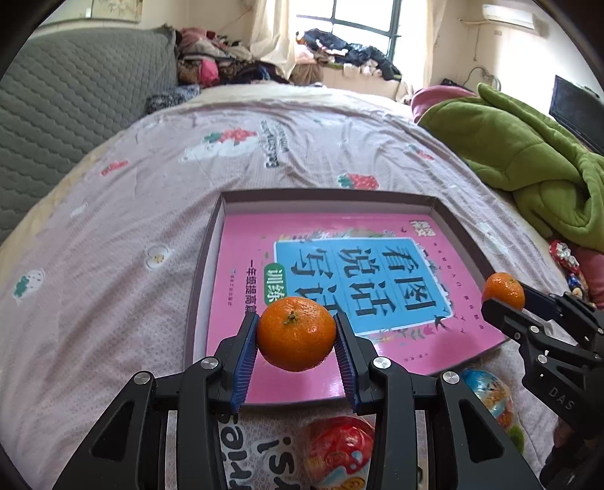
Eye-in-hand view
Input: Can you measure the shallow dark box seen at 325,195 to the pink book seen at 378,264 (centimeters)? Leave out the unit.
Output: 10.8
Input: Not the length, the width: how wide is the tangerine seen at 296,333 (centimeters)? Leave out the unit.
Output: 3.6
Input: Is it the tangerine seen at 296,333 or the pink printed sheet seen at 151,189 that's closer to the camera?
Output: tangerine
Input: I want to know how far the tangerine seen at 296,333 is from the pink printed sheet seen at 151,189. (Unit: centimeters) Leave out the unit.
Output: 33.3
Input: What distance separates the pink book seen at 378,264 from the camera (centimeters)? Leave out the unit.
Output: 23.1
